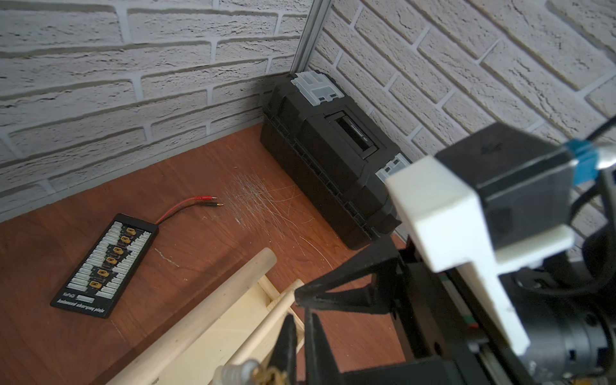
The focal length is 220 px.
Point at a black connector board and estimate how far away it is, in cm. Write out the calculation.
Position in the image: (90, 292)
Edges: (87, 253), (128, 282)
Size in pixels = √((128 - 87)² + (282 - 253)²) = 50 px
Real size ≈ 7.5 cm
Depth = focal length × real size / size in pixels = 220 × 7.5 / 50 = 33.0 cm
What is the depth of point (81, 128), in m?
0.35
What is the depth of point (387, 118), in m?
0.56
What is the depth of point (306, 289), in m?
0.14
